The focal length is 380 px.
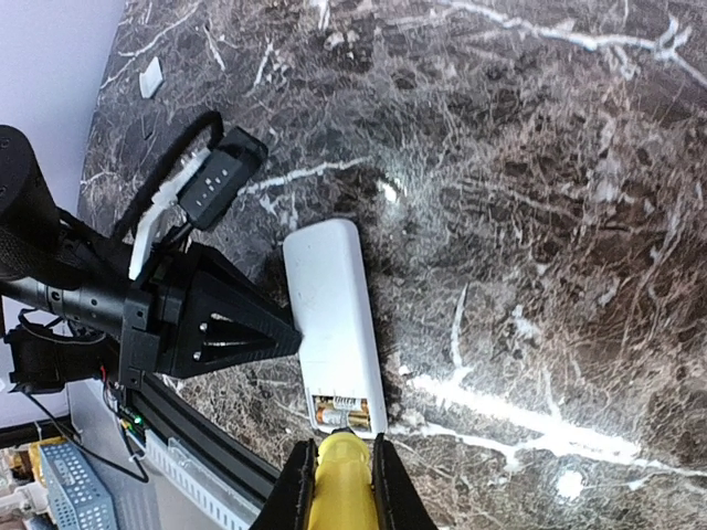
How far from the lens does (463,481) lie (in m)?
0.192

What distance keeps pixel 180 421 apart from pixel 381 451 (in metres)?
0.341

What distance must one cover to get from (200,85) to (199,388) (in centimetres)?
29.0

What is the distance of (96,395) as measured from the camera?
48.1 cm

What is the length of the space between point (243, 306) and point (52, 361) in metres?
0.355

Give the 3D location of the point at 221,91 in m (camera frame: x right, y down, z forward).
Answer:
(-0.109, -0.157, 0.304)

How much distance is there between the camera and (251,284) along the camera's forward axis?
0.235 m

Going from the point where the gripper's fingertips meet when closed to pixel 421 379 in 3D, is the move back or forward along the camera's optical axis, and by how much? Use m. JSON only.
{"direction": "forward", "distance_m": 0.115}

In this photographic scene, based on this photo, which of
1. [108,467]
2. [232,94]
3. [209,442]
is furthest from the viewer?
[108,467]

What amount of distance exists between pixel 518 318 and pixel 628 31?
171mm

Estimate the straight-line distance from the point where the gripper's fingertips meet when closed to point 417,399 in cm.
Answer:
12.6

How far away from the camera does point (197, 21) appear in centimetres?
33.6

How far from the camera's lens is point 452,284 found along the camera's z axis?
19.9cm

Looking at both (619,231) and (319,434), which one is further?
(319,434)

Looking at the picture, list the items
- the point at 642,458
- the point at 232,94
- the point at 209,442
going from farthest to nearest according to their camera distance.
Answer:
1. the point at 209,442
2. the point at 232,94
3. the point at 642,458

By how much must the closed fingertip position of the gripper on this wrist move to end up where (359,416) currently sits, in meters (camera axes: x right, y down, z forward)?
(0.009, 0.038, 0.121)

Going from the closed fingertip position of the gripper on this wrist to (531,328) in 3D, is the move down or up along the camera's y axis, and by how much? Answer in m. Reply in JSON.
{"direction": "up", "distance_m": 0.020}

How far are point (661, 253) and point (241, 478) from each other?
1.153 ft

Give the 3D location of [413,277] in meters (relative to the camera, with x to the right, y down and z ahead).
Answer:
(0.040, 0.007, 0.211)

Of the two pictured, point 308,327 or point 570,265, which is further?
point 308,327

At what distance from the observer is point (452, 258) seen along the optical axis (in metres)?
0.198

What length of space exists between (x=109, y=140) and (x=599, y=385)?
591 millimetres

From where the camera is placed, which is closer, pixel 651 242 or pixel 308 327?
pixel 651 242

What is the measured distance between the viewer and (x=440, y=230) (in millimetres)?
202

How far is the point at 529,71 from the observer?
17.0cm

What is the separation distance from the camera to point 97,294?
6.98 inches

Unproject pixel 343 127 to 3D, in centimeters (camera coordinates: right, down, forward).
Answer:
(0.0, -9.0, 23.5)
